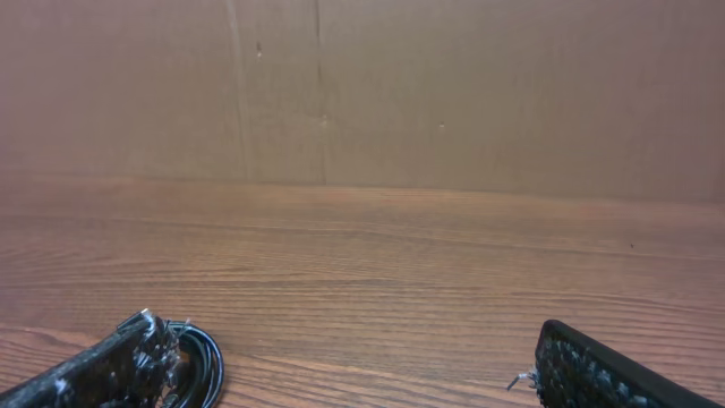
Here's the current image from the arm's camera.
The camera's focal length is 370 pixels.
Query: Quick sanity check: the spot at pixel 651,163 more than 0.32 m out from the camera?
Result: Yes.
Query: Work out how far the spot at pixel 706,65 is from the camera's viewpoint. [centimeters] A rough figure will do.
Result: 49
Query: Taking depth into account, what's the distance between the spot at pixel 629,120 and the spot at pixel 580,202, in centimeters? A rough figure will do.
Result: 14
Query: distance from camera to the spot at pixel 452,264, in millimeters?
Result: 430
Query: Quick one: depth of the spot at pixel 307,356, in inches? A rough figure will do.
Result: 12
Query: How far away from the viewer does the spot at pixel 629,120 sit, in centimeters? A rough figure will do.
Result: 54
